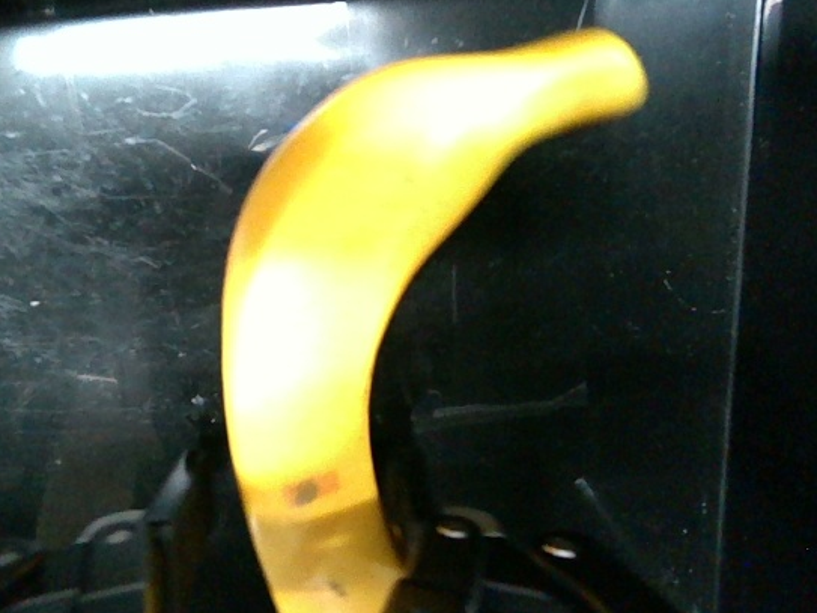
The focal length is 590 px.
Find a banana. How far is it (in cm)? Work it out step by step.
Position in the image: (384, 169)
Opposite edges: (251, 532), (493, 54)
Size in pixels = √((493 - 251)² + (532 - 54)²) = 536 px
Physical size ≈ 11.1 cm
Distance from the camera = focal length × physical size / size in pixels = 590 × 11.1 / 536 = 12.2 cm
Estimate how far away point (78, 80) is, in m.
0.136
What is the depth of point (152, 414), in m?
0.159
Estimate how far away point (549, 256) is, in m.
0.153
